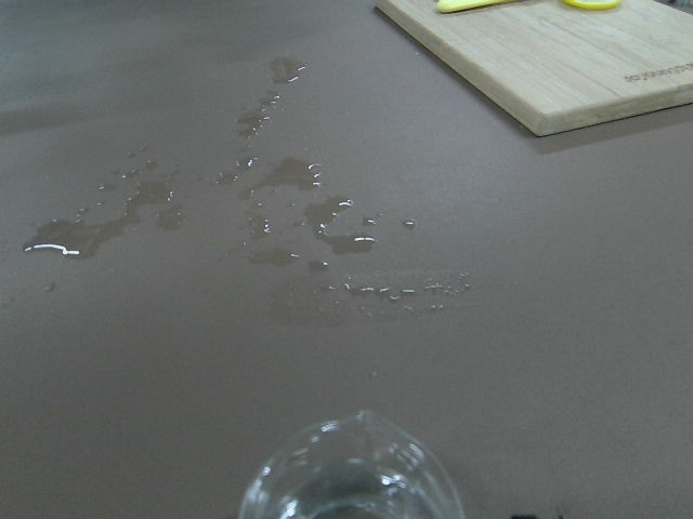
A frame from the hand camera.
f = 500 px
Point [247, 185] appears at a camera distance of 12.6 inches.
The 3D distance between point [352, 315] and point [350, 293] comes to 0.6 inches.
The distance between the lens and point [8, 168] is 13.8 inches.
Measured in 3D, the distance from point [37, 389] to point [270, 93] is 11.4 inches.
